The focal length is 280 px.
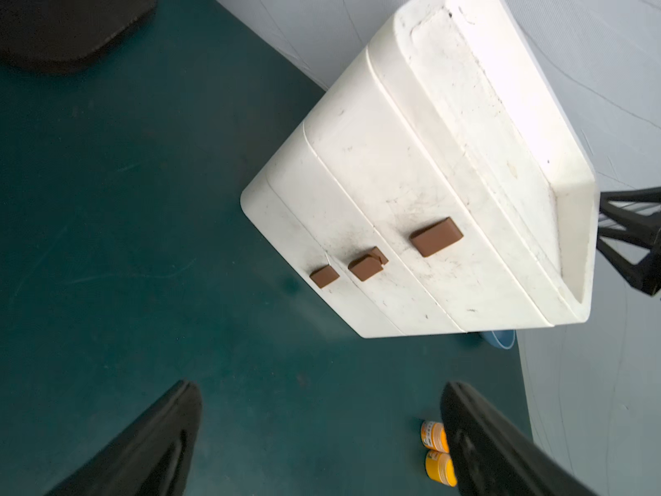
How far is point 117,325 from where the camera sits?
24.2 centimetres

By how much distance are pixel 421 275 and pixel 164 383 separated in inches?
10.07

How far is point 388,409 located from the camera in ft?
1.301

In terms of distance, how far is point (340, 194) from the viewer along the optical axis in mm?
246

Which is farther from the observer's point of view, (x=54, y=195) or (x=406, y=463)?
(x=406, y=463)

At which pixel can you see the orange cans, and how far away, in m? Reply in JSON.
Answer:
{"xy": [433, 434], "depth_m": 0.410}

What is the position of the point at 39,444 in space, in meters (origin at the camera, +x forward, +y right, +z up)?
(0.198, -0.212, -0.134)

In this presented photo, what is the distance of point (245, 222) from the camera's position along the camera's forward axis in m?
0.340

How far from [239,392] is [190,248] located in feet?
0.493

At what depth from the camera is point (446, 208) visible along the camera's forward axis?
0.686 ft

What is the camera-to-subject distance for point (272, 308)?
331 millimetres

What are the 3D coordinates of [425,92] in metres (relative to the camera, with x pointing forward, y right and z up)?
(0.169, 0.058, 0.089)

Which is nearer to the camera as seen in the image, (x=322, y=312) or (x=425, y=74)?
(x=425, y=74)

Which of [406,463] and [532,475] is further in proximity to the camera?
[406,463]

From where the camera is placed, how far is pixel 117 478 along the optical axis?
6.1 cm

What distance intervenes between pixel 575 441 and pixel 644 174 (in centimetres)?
54.3

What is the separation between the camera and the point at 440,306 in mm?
284

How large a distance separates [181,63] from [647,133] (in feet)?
2.561
